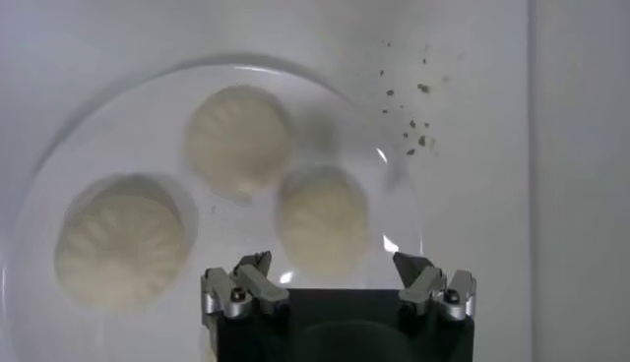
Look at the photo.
The baozi lies at roughly 0.294 metres from the camera.
A gripper closing on the baozi needs an opening of about 0.085 metres.
